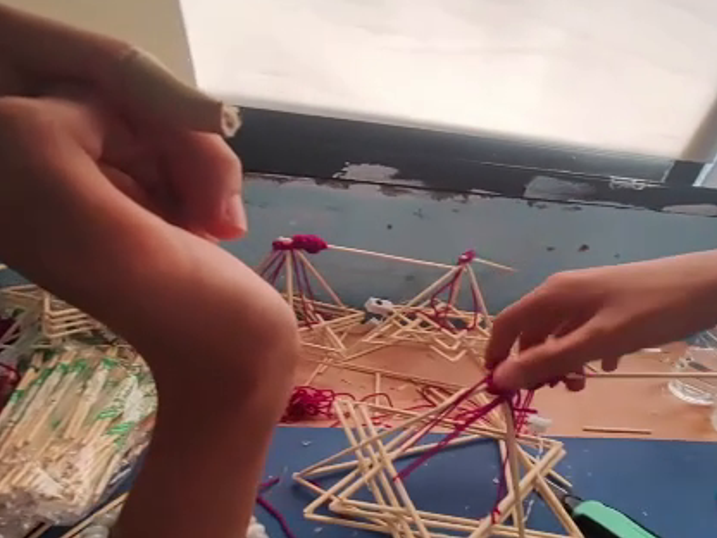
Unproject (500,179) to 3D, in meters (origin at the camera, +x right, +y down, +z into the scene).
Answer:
(0.166, -0.130, 0.661)

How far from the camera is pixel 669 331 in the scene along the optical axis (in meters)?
0.234

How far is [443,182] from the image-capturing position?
0.657 metres

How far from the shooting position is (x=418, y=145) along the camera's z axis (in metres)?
0.638

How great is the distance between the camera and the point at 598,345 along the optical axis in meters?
0.242

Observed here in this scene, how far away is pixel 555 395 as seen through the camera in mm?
566

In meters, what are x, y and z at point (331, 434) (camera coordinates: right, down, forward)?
(-0.023, 0.190, 0.453)

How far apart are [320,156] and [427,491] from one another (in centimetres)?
48.9

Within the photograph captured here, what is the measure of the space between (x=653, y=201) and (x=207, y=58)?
539mm

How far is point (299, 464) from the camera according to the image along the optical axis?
41.3 centimetres

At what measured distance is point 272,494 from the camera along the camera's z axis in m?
0.382

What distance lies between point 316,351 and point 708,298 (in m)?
0.418

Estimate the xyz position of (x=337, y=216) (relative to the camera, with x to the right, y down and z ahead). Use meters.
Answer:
(-0.021, -0.076, 0.679)

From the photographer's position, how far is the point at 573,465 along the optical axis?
1.450ft

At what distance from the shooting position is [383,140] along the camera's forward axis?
632mm
